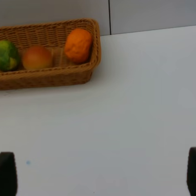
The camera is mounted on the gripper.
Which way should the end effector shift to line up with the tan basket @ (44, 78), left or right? Left
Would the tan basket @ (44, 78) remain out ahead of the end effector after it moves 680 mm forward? Nope
